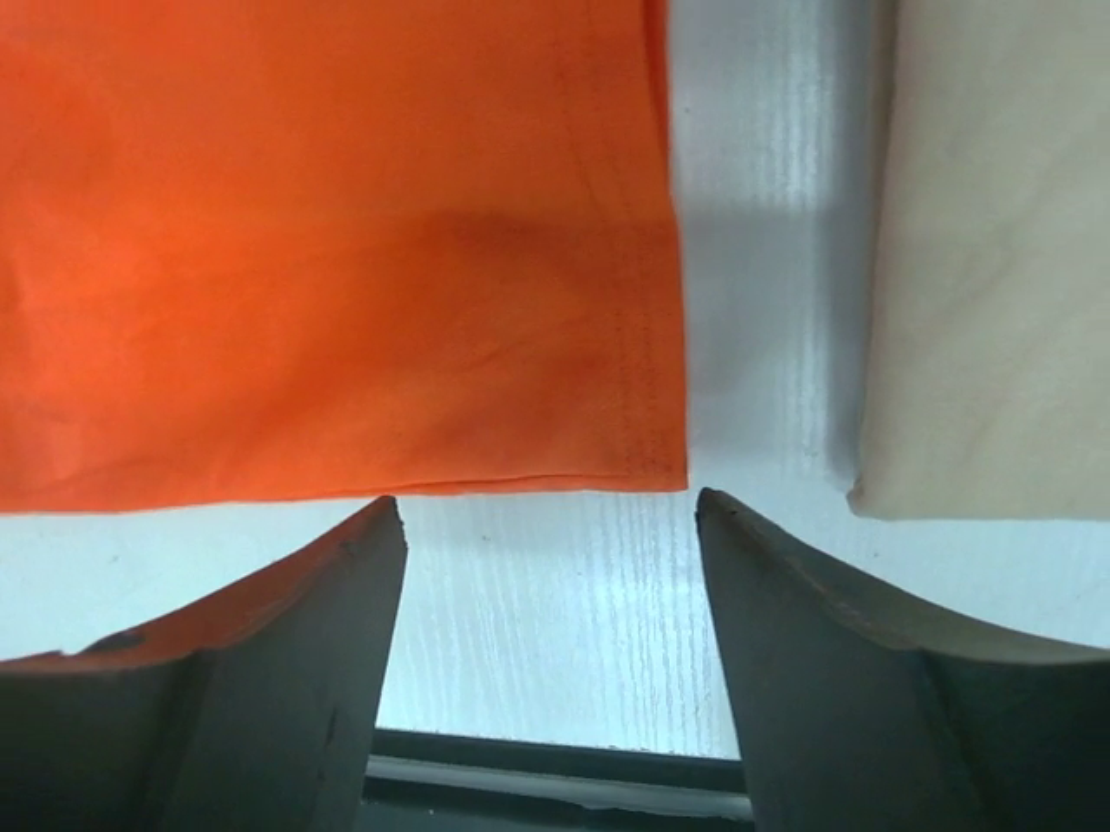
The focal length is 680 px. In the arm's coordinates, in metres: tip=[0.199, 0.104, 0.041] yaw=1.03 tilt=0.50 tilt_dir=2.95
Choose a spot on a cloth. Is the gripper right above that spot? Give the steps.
Cloth: at (344, 247)
Spot straight below the gripper: (573, 449)
Gap right in the image ≈ -0.056 m
Gap up in the image ≈ 0.050 m
Image right, in the arm's axes = (cos(yaw), sin(yaw)) = (cos(1.03), sin(1.03)) = (0.515, 0.857)
Image up, in the arm's axes = (-sin(yaw), cos(yaw)) = (-0.857, 0.515)
Move = gap right · image right + gap up · image up = -0.056 · (0.515, 0.857) + 0.050 · (-0.857, 0.515) = (-0.072, -0.022) m
Target = tip + move = (0.199, 0.104) + (-0.072, -0.022) = (0.127, 0.082) m
Length of the move = √((-0.072)² + (-0.022)²) = 0.075 m
Lined up (within 0.02 m)? 0.075 ≥ 0.02, so no
